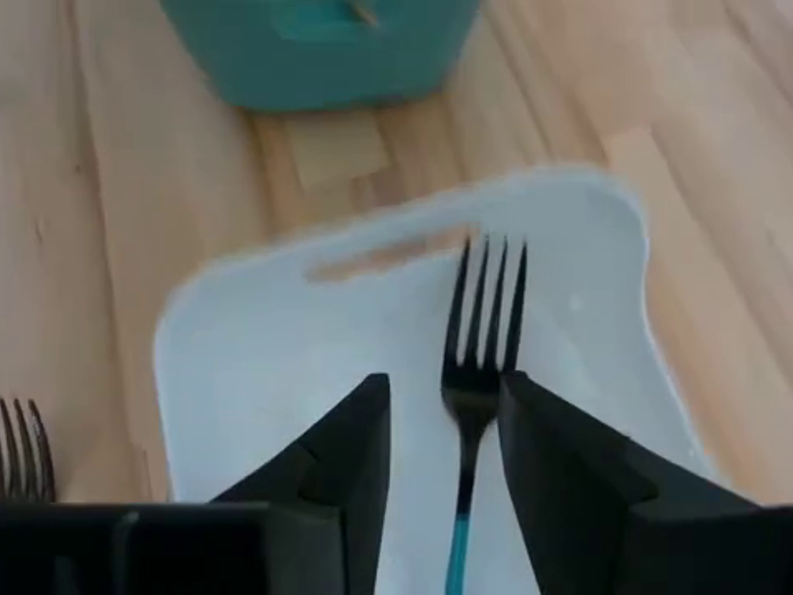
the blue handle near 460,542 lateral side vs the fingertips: right
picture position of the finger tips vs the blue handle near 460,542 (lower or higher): higher
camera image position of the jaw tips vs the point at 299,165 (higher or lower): lower
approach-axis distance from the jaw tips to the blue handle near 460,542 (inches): 2.1
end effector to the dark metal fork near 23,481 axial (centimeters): 7.6
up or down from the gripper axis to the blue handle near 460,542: down
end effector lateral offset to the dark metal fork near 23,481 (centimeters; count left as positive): 15.9
